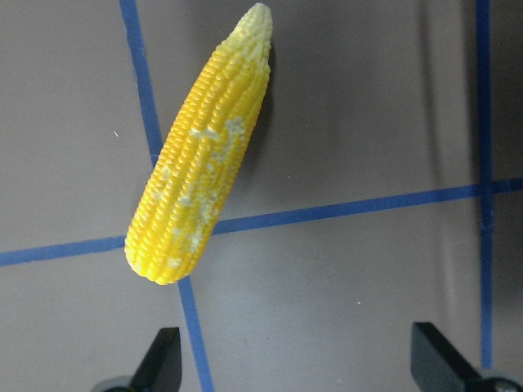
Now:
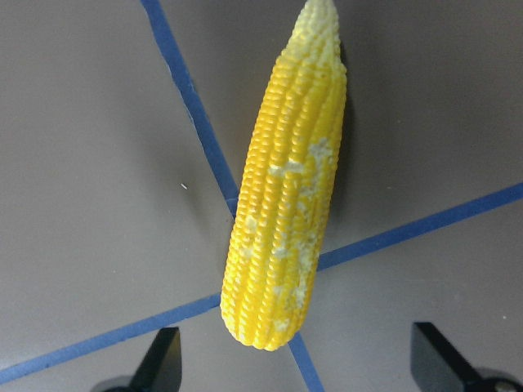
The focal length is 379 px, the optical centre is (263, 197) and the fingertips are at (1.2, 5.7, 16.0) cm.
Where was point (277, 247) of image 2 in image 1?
[183, 196]
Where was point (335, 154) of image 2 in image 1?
[247, 135]
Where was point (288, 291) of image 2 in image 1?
[184, 235]
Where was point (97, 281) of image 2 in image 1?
[17, 201]
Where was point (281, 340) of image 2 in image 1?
[171, 276]
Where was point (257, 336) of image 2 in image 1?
[150, 268]
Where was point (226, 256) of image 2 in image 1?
[140, 200]
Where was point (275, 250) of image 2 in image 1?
[181, 198]
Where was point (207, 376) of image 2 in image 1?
[99, 307]
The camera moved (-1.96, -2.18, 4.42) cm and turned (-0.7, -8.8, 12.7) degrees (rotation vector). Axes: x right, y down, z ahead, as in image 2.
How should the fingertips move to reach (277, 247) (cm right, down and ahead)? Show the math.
Match in image 1: (183, 196)
Lens distortion: small
Without the rotation = (183, 196) rotated by (0.7, 8.8, -12.7) degrees = (243, 202)
Shift in y = 202 - 247 = -45 px
Pixels from centre = 202 - 197 = 5 px
Depth = (focal length · move down - pixels from centre · move ahead) / shift = (379 · (-2.18) - 5 · 4.42) / (-45) = (-826.22 - 22.1) / (-45) = -848.32 / (-45) = 18.9 cm
Right of the camera = (x - centre x) · depth / focal length = (277 - 263) · 18.9 / 379 = 0.7 cm
Down from the camera = (y - centre y) · depth / focal length = (247 - 197) · 18.9 / 379 = 2.5 cm
Offset = (right, down, depth) - fingertips = (0.7, 2.5, 18.9) - (1.2, 5.7, 16.0) = (-0.5, -3.2, 2.9) cm
Would closing now pinch that exact spot? no
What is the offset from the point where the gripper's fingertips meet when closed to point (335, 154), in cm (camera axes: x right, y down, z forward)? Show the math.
Match in image 1: (247, 135)
Lens distortion: small
Without the rotation = (247, 135) rotated by (0.7, 8.8, -12.7) degrees = (291, 129)
Shift in x = 291 - 335 = -44 px
Pixels from centre = 291 - 263 = 28 px
Depth = (focal length · move right - pixels from centre · move ahead) / shift = (379 · (-1.96) - 28 · 4.42) / (-44) = (-742.84 - 123.76) / (-44) = -866.6 / (-44) = 19.7 cm
Right of the camera = (x - centre x) · depth / focal length = (335 - 263) · 19.7 / 379 = 3.7 cm
Down from the camera = (y - centre y) · depth / focal length = (154 - 197) · 19.7 / 379 = -2.2 cm
Offset = (right, down, depth) - fingertips = (3.7, -2.2, 19.7) - (1.2, 5.7, 16.0) = (2.5, -7.9, 3.7) cm
Would closing now pinch that exact spot? no
